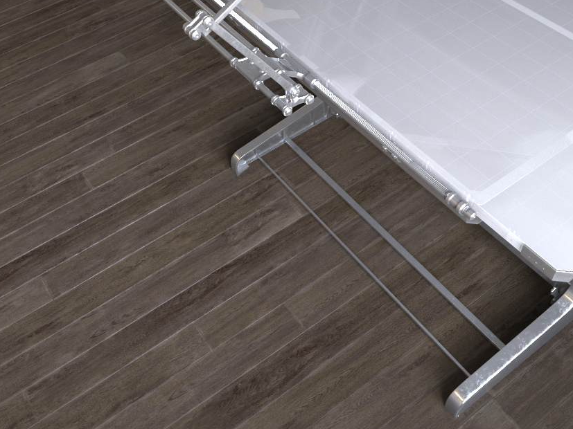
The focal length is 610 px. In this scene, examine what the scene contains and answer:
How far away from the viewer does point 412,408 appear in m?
1.54

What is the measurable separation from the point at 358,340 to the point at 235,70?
1251 mm

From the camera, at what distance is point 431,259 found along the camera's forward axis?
5.91ft

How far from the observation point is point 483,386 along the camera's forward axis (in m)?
1.48

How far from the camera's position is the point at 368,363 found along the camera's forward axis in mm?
1628

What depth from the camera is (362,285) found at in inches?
69.9

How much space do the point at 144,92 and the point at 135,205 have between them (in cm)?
58

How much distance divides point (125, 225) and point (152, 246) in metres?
0.14

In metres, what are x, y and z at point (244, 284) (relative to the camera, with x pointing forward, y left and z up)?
(1.82, 0.12, -0.20)

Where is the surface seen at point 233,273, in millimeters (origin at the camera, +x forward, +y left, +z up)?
(1847, 159, -177)

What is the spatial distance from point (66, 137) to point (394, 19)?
1.47 m

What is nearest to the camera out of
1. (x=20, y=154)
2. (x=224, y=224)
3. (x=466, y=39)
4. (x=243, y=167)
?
(x=466, y=39)

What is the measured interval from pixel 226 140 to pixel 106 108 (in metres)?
0.53

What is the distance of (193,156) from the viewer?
7.10ft

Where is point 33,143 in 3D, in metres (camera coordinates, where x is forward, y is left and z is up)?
(2.29, 0.93, 0.26)

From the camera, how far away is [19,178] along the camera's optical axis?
86.0 inches

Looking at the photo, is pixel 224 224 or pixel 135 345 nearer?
pixel 135 345

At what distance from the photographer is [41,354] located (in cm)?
175

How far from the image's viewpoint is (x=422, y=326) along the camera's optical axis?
1.66 metres

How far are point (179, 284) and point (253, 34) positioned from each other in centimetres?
86

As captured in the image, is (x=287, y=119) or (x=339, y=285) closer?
(x=339, y=285)

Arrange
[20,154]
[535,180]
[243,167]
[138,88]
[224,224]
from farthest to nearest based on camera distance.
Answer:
[138,88] → [20,154] → [243,167] → [224,224] → [535,180]

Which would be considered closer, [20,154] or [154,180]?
[154,180]
